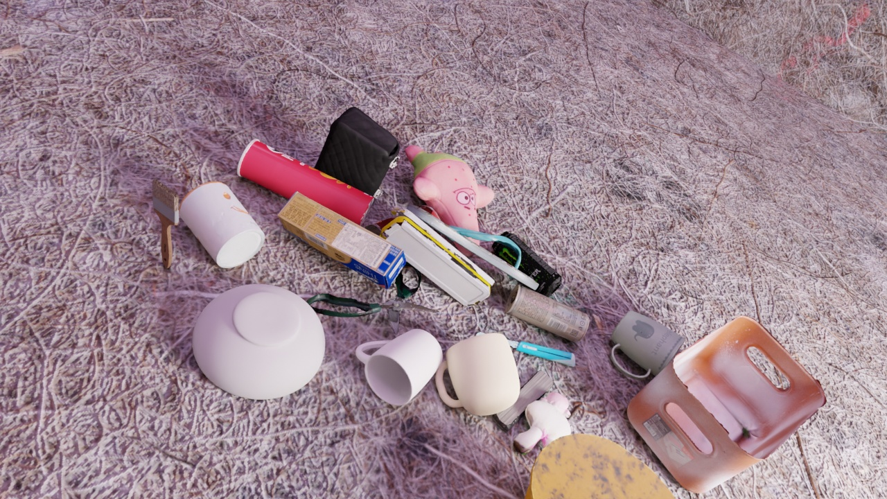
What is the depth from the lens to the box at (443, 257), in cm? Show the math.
Edge pixels: (386, 220), (485, 298)
True span across the view ~ 20.4 cm
Apparent span = sqrt((485 - 386)**2 + (298 - 220)**2) = 126 px
Focal length ~ 640 px
Depth = focal length * true span / apparent span = 640 * 20.4 / 126 = 103.6 cm
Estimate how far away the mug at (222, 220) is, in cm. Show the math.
Edge pixels: (193, 188), (249, 259)
True span across the view ~ 13.4 cm
Apparent span = sqrt((249 - 193)**2 + (259 - 188)**2) = 90 px
Depth = focal length * true span / apparent span = 640 * 13.4 / 90 = 95.3 cm
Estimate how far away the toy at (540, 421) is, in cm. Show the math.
Edge pixels: (513, 440), (570, 414)
True span across the view ~ 9.2 cm
Apparent span = sqrt((570 - 513)**2 + (440 - 414)**2) = 63 px
Depth = focal length * true span / apparent span = 640 * 9.2 / 63 = 93.5 cm
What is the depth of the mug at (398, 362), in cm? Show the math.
Edge pixels: (366, 381), (441, 349)
True span across the view ~ 11.6 cm
Apparent span = sqrt((441 - 366)**2 + (381 - 349)**2) = 82 px
Depth = focal length * true span / apparent span = 640 * 11.6 / 82 = 90.5 cm
